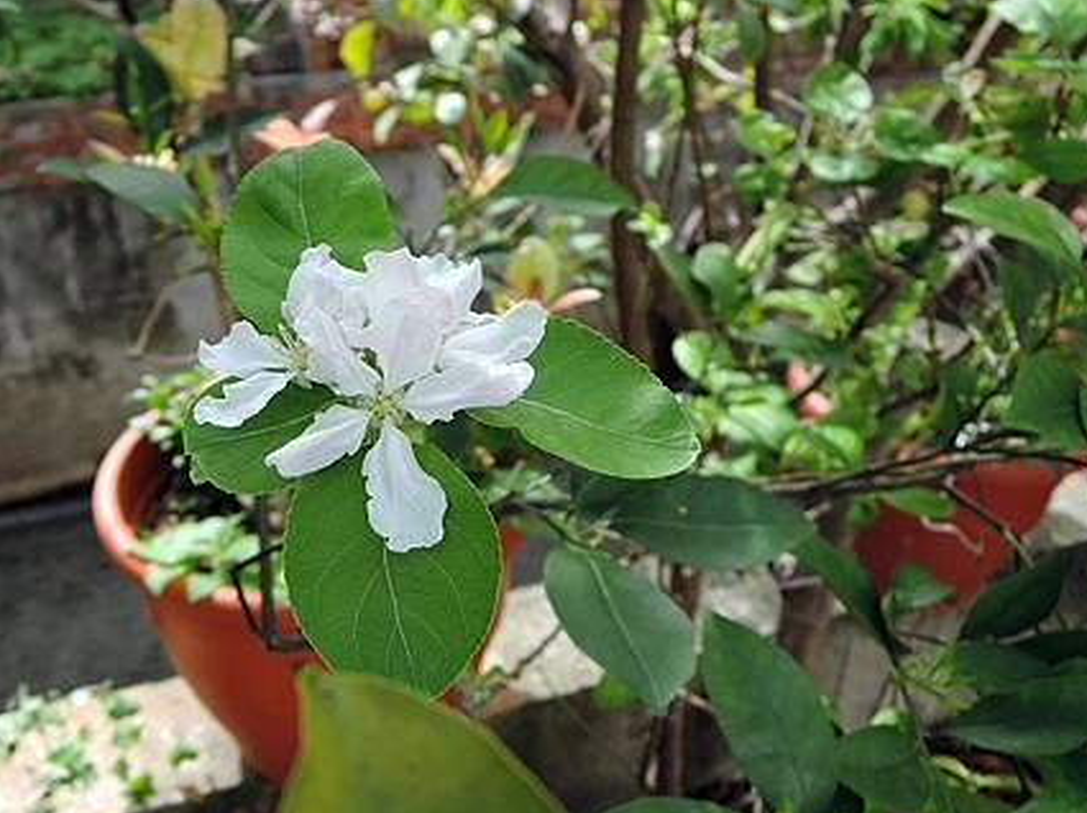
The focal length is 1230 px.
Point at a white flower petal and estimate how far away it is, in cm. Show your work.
Location: (466, 387)
Opposite edges: (405, 402), (530, 371)
Apparent size = √((530 - 405)² + (402 - 371)²) = 129 px
Real size ≈ 2.5 cm
Distance from the camera = focal length · real size / apparent size = 1230 · 2.5 / 129 = 23.8 cm
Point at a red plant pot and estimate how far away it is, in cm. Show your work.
Location: (216, 619)
Opposite edges: (98, 471), (297, 742)
Apparent size = √((297 - 98)² + (742 - 471)²) = 336 px
Real size ≈ 15.6 cm
Distance from the camera = focal length · real size / apparent size = 1230 · 15.6 / 336 = 57.1 cm
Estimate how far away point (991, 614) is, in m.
0.394
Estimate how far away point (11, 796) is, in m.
0.603
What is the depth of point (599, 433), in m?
0.248
